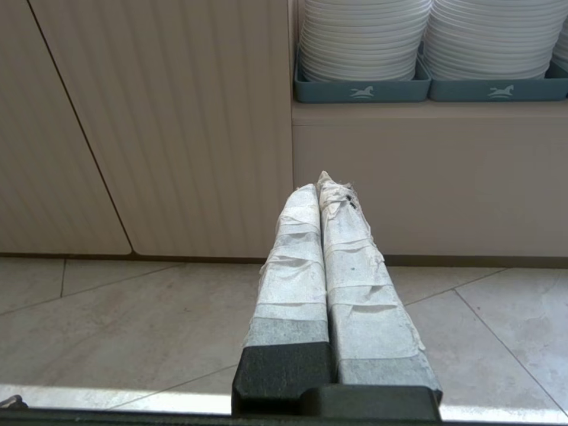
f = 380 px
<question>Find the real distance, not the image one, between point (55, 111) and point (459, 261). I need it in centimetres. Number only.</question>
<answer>97.3</answer>
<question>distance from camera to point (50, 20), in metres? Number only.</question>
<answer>0.633</answer>
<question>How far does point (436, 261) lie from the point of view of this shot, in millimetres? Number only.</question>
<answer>967</answer>
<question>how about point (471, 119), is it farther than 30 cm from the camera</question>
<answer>Yes</answer>
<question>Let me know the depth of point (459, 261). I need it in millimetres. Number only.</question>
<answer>962</answer>
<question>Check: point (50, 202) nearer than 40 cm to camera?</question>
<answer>No</answer>
